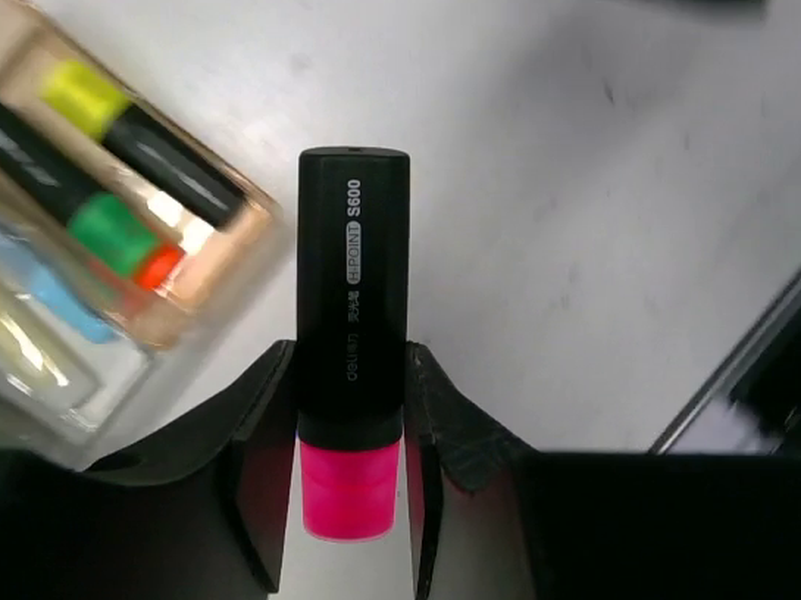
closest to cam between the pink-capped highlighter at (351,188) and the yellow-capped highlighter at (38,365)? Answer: The pink-capped highlighter
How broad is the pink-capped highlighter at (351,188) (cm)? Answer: Roughly 2.5 cm
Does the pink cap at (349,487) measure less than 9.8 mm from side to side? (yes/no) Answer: No
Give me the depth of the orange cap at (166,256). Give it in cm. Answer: Roughly 28.3 cm
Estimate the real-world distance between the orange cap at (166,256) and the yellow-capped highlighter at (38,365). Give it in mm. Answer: Roughly 89 mm
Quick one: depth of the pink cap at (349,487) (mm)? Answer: Roughly 143 mm
